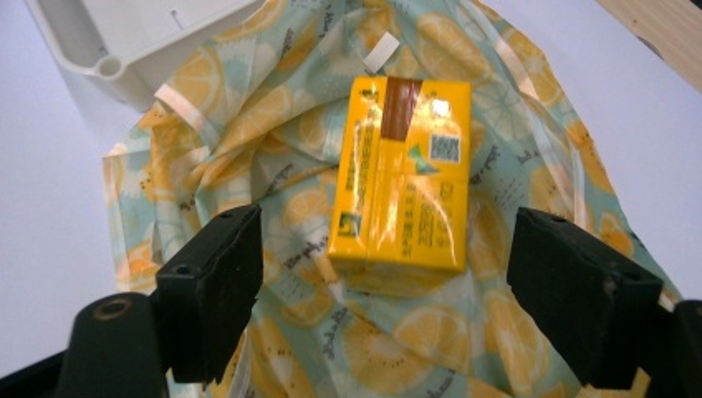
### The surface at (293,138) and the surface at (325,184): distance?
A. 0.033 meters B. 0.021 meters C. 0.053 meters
A. 0.033 meters

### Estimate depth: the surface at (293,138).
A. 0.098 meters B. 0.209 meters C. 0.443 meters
B. 0.209 meters

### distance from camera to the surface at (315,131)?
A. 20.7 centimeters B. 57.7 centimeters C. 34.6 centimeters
A. 20.7 centimeters

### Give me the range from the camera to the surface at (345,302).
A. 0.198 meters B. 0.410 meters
A. 0.198 meters

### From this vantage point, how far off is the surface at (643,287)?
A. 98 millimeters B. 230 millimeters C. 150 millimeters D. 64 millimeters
D. 64 millimeters

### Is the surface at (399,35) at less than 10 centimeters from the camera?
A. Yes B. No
B. No

